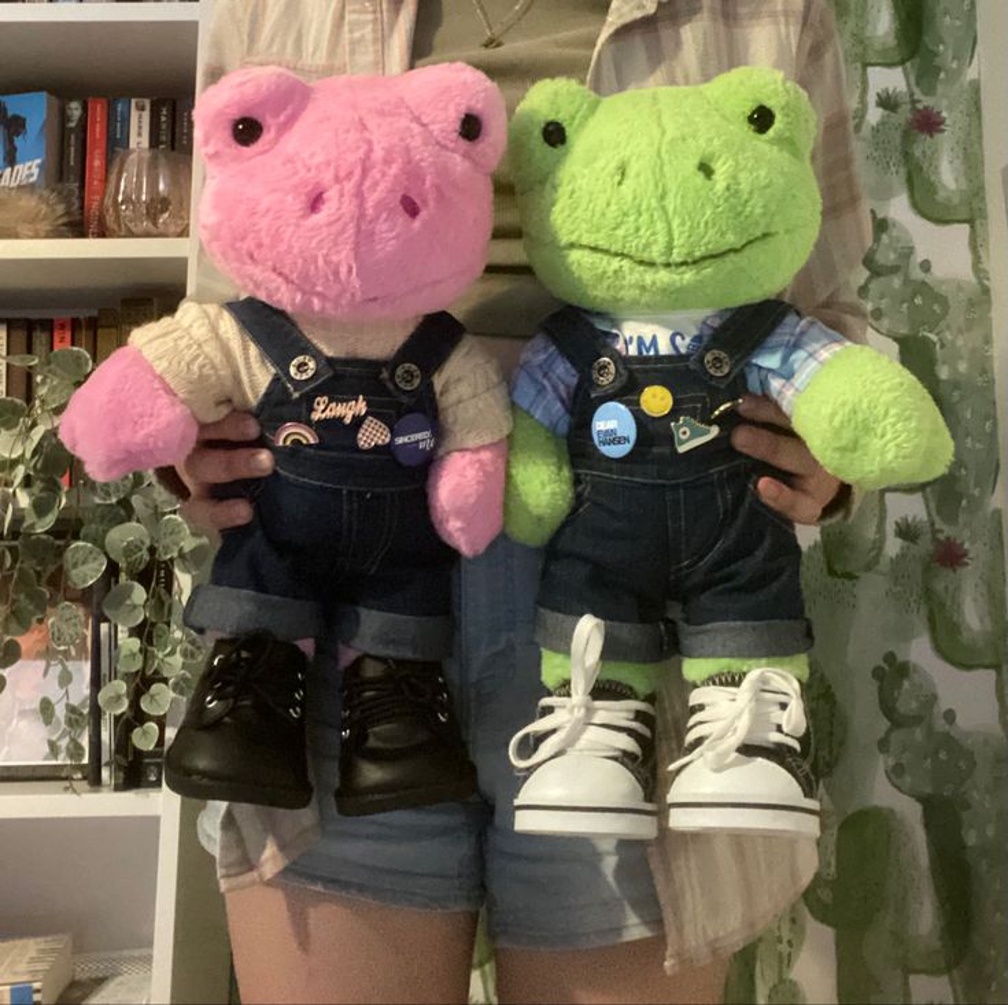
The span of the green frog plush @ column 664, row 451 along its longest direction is 0.402 m.
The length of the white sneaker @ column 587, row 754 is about 0.118 m.
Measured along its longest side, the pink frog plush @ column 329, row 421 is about 0.396 m.
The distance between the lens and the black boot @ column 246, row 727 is 0.839 m.
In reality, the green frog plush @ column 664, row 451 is 0.237 m wide.
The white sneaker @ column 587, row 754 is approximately 0.078 m in width.
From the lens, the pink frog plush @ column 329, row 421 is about 0.843 m away.
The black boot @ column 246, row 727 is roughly 0.066 m across.
